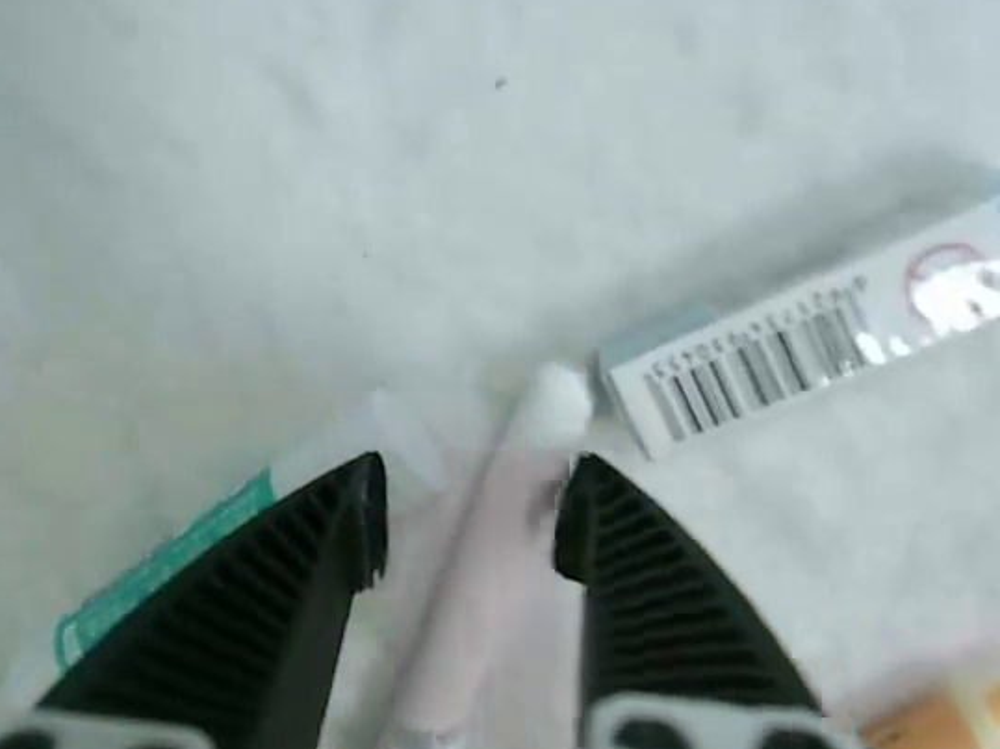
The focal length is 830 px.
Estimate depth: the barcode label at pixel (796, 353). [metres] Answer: The camera is 0.127 m from the barcode label at pixel (796, 353).
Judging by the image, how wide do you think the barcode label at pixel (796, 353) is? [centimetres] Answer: Approximately 1.3 cm.
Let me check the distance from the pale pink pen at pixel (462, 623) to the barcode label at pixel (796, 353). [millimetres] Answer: Best guess: 73 mm.
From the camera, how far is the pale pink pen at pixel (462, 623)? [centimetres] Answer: Maybe 15.0 cm.
